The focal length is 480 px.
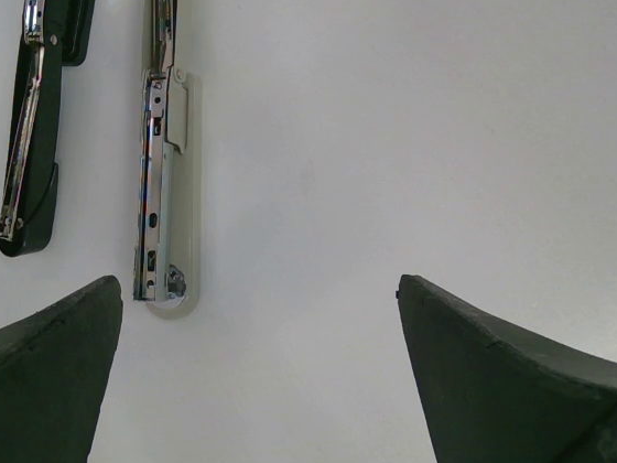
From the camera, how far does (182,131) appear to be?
0.28 metres

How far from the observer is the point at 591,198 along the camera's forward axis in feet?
0.82

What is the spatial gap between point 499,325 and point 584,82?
0.658 feet

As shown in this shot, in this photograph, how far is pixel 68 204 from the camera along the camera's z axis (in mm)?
315

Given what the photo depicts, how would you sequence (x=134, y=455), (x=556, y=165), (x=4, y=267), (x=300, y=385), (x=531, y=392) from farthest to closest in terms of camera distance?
(x=4, y=267), (x=134, y=455), (x=300, y=385), (x=556, y=165), (x=531, y=392)

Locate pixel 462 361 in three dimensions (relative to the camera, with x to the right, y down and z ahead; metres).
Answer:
(0.034, 0.029, 0.108)

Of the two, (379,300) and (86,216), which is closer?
(379,300)

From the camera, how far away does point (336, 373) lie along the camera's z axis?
0.27 m

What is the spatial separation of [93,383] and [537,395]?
10.2cm

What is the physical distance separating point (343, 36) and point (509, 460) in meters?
0.24

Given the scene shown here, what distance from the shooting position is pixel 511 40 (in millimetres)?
260

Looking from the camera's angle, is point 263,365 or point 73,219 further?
point 73,219

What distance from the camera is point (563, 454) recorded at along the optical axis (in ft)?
0.24

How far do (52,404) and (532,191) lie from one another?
23.9cm

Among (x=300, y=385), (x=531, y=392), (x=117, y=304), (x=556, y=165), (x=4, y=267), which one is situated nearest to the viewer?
(x=531, y=392)

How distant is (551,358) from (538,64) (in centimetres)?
21.5

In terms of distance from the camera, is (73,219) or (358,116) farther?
(73,219)

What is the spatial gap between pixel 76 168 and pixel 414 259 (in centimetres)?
23.1

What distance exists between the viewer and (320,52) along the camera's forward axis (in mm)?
281

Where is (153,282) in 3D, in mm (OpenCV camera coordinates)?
(-90, 30, 267)

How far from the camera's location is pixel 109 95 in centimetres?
31.0

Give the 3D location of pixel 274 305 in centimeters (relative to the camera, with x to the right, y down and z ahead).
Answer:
(-2.1, 4.4, 28.2)

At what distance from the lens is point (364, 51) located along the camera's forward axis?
0.28 meters
